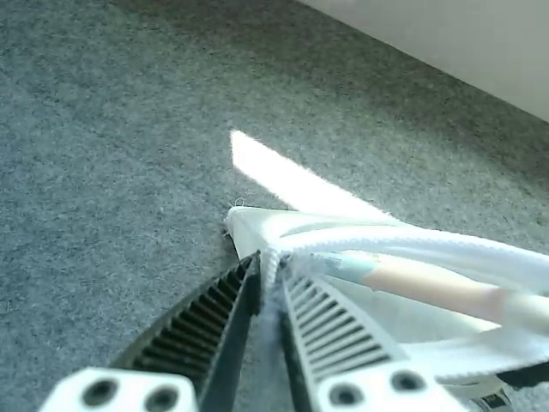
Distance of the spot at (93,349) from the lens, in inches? 10.0 inches.
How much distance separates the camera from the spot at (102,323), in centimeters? 26.3 centimeters.
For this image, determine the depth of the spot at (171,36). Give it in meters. 0.419 meters.
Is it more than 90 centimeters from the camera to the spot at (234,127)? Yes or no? No.
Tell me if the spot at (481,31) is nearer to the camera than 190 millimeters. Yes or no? No.
